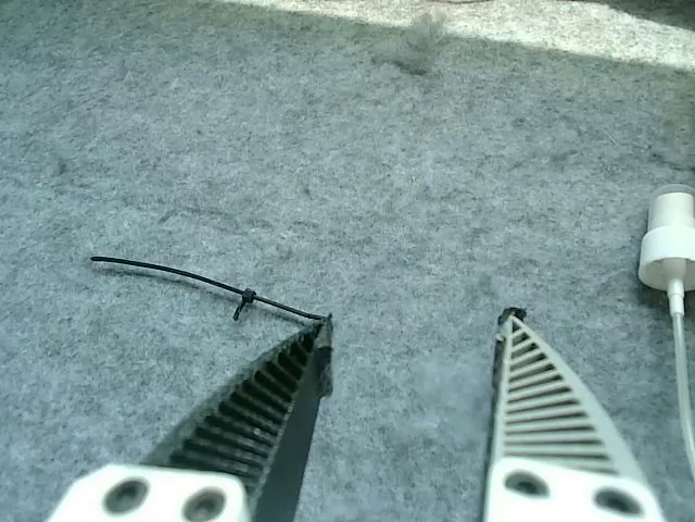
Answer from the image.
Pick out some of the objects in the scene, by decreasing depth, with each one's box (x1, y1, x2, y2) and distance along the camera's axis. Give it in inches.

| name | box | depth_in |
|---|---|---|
| black zip tie | [90, 257, 326, 321] | 8.0 |
| white spray pump | [639, 185, 695, 480] | 7.2 |

